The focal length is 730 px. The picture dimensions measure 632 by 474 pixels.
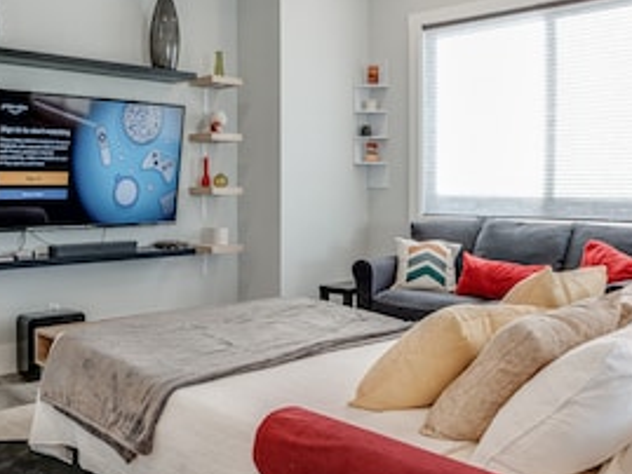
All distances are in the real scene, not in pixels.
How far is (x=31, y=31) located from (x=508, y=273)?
10.5 feet

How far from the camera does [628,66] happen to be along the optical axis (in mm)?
4793

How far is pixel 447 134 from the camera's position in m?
5.60

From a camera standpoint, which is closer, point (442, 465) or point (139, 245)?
point (442, 465)

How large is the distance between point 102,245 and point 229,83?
1471 millimetres

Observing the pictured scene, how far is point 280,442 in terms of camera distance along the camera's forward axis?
1.49 m

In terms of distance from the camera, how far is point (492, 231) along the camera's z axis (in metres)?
4.98

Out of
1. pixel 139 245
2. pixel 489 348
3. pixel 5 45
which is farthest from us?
pixel 139 245

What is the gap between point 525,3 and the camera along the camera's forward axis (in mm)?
5084

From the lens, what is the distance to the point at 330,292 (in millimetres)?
5215

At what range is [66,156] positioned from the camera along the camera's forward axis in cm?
423

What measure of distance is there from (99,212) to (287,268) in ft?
4.71

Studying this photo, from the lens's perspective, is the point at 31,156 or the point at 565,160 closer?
the point at 31,156

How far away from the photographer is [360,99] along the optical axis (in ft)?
19.0

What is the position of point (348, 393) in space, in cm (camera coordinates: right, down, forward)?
(8, 46, 225)

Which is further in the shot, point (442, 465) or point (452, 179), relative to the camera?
point (452, 179)

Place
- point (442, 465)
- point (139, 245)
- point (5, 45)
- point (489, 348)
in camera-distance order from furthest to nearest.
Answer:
point (139, 245)
point (5, 45)
point (489, 348)
point (442, 465)

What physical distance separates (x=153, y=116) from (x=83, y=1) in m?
0.88

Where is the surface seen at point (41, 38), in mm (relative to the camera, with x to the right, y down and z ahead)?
(-1695, -1229, 4205)

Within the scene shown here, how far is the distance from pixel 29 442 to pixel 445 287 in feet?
8.95

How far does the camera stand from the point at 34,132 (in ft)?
13.3

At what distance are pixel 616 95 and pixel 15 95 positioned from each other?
12.0ft

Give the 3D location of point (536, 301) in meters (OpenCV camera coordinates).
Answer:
(0.72, 0.21, 2.66)
